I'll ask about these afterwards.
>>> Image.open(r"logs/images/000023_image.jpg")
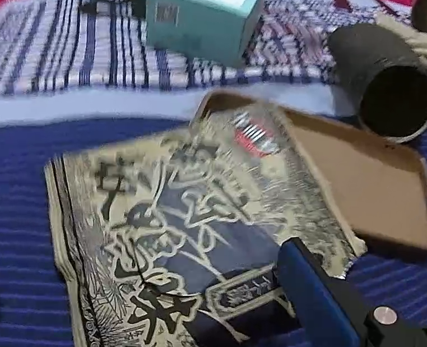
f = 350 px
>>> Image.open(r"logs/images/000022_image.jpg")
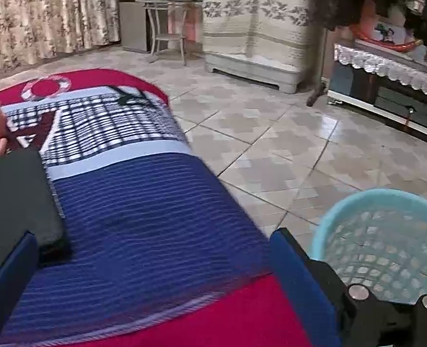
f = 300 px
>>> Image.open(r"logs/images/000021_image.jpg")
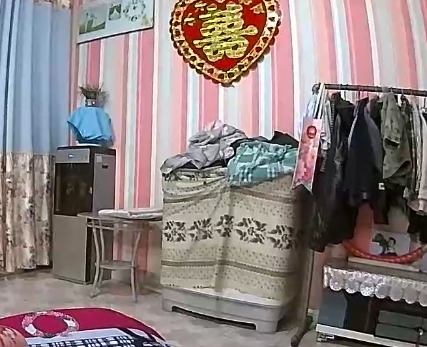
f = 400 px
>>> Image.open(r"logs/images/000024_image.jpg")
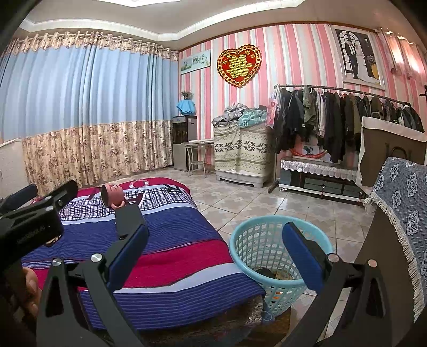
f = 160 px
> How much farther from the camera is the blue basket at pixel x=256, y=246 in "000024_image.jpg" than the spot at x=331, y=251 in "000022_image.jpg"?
12.5 centimetres.
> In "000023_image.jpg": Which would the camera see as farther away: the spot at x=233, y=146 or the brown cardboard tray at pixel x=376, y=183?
The brown cardboard tray at pixel x=376, y=183.
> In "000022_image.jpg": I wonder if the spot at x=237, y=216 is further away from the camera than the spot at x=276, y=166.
No.
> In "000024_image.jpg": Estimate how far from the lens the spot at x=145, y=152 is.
Approximately 279.8 centimetres.
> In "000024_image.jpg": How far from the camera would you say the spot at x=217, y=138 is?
Approximately 228.1 centimetres.
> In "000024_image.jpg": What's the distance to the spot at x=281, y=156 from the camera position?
Approximately 211.2 centimetres.
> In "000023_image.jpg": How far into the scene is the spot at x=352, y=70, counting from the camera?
Approximately 20.0 centimetres.
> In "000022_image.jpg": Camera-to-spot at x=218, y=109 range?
Approximately 162.4 centimetres.
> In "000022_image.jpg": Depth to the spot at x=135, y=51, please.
Approximately 258.5 centimetres.
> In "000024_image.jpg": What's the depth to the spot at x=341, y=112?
Approximately 128.4 centimetres.
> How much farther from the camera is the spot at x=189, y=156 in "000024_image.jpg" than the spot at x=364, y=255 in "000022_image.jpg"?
256.7 centimetres.
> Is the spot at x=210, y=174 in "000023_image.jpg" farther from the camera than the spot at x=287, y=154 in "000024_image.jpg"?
No.
